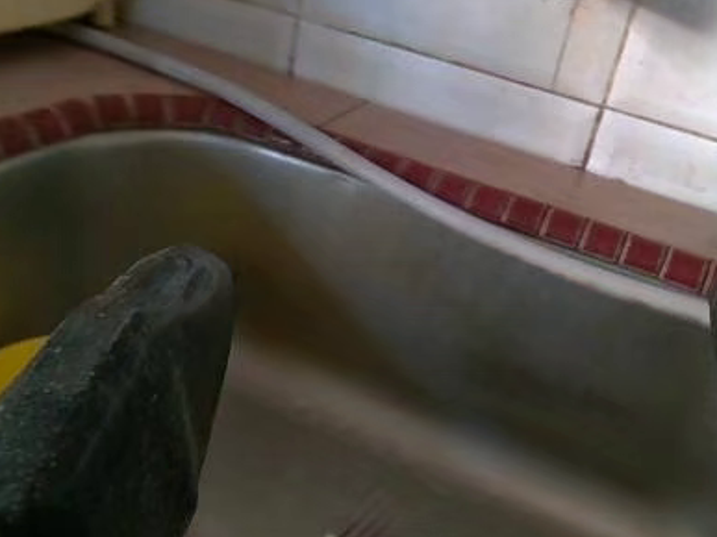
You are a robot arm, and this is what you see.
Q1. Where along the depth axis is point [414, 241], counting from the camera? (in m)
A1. 0.373

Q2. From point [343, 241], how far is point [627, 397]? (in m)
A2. 0.162

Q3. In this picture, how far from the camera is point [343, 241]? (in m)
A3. 0.392

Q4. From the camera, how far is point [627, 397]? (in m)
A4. 0.354

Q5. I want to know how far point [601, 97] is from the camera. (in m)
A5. 0.399

